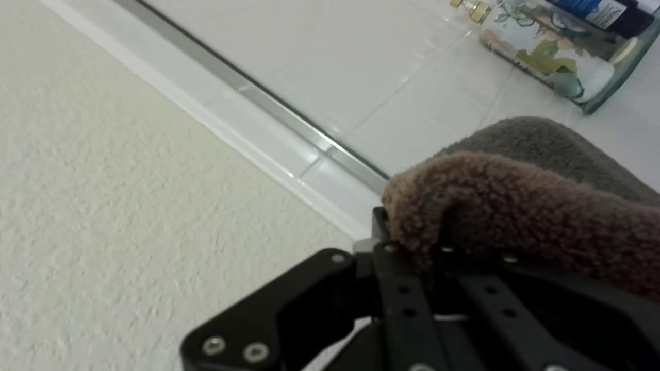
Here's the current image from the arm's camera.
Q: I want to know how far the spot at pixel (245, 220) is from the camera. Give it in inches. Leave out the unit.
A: 12.4
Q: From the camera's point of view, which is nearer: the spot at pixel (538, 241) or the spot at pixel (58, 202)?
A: spot at pixel (538, 241)
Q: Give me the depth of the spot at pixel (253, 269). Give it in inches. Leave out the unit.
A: 11.5
